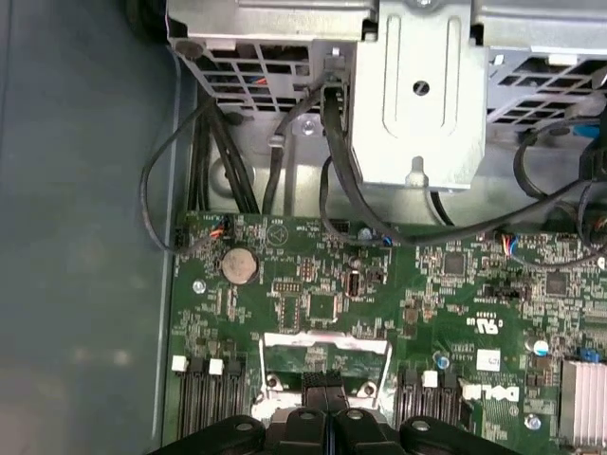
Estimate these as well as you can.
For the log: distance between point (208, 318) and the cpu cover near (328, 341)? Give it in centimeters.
Around 7.1 cm.
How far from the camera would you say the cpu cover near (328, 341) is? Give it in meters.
Around 0.211 m.
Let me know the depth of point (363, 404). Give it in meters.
Around 0.209 m.
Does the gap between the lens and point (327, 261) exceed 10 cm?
Yes.
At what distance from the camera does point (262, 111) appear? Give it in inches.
Around 9.0 in.
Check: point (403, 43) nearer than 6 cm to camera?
No.
